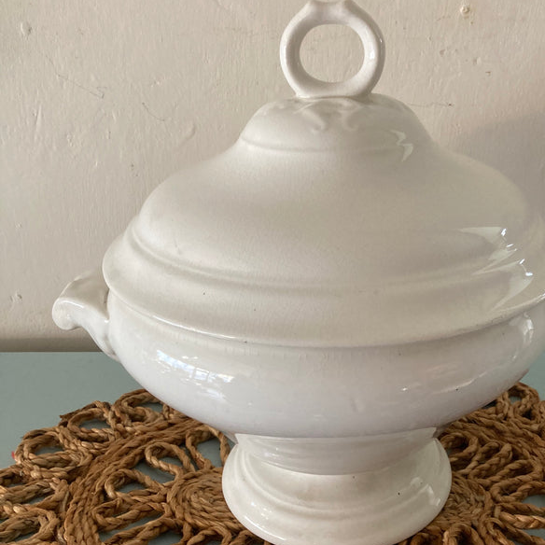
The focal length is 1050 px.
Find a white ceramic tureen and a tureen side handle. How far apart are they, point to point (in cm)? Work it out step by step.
White ceramic tureen: at (333, 302), depth ≈ 52.7 cm
Tureen side handle: at (86, 309), depth ≈ 62.3 cm
Offset across the image ≈ 14.7 cm
Depth offset = 62.3 − 52.7 = 9.6 cm
Distance = √(offset across the image² + depth offset²) = √(14.7² + 9.6²) = 17.6 cm
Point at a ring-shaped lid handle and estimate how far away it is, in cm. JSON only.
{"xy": [332, 18], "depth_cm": 59.8}
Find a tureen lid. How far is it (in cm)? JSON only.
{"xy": [334, 224], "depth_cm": 54.6}
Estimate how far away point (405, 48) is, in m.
0.82
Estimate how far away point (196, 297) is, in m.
0.55
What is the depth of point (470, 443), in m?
0.74
